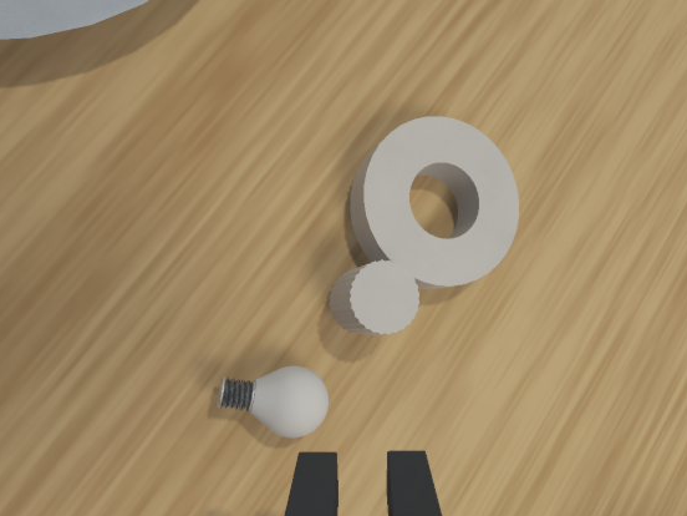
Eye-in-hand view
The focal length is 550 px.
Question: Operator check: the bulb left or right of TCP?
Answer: left

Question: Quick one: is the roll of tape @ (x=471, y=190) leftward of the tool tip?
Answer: No

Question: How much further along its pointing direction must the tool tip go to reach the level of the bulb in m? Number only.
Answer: 0.062

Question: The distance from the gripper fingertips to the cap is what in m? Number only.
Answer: 0.085

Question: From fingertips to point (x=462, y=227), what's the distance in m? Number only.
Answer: 0.140

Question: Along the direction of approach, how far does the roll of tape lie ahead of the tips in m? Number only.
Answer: 0.134

